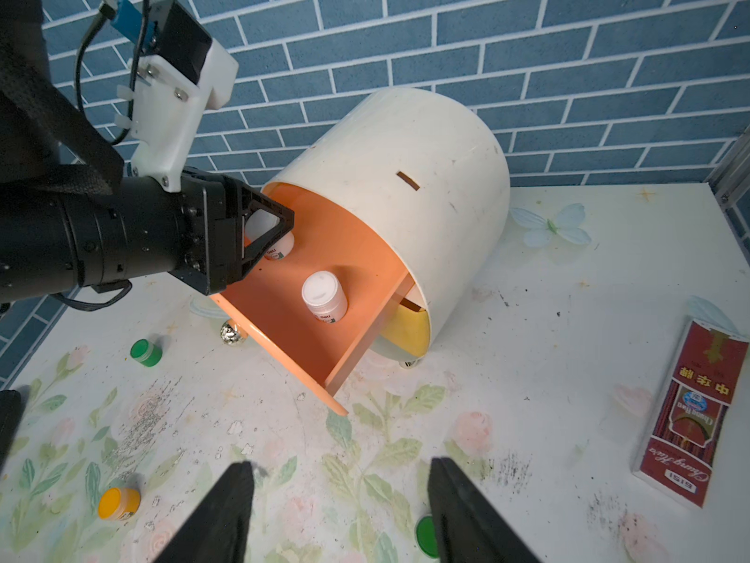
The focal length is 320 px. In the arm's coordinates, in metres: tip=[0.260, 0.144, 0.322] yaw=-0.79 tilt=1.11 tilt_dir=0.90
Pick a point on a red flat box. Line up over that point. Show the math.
Red flat box: pixel (688, 414)
Where the gripper would land: (403, 523)
Error right in the picture: about 0.308 m
Error up in the picture: about 0.088 m
Picture right, in the arm's axes = (cos(yaw), sin(yaw)) = (cos(-0.79), sin(-0.79)) = (0.704, -0.710)
Picture up, in the arm's axes = (-sin(yaw), cos(yaw)) = (0.710, 0.704)
Move = error right * picture right + error up * picture up = 0.308 * (0.704, -0.710) + 0.088 * (0.710, 0.704) = (0.279, -0.157) m
Target = tip + move = (0.260, 0.144) + (0.279, -0.157) = (0.539, -0.013) m
Length of the move = sqrt(0.279^2 + (-0.157)^2) = 0.320 m
Lined up before the move (within 0.02 m)? 0.320 >= 0.02, so no
